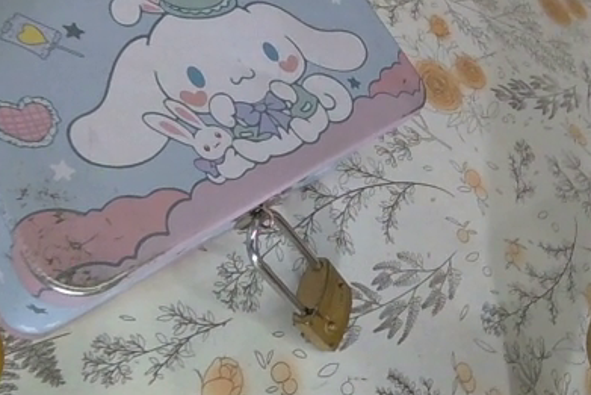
Q: Should the end effector go left or right so it's aligned with the pastel tin box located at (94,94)?
A: left
Q: How much approach distance remains between the fingertips and the pastel tin box?
A: 8.7 cm
Q: Which way to the padlock from the tool tip, left or right?
A: right
Q: For the gripper to line up with the pastel tin box, what vertical move in the gripper's own frame is needed?
A: up by 0.1 cm
Q: Along the gripper's forward direction, how far do the fingertips have left to the padlock?
A: 11.0 cm
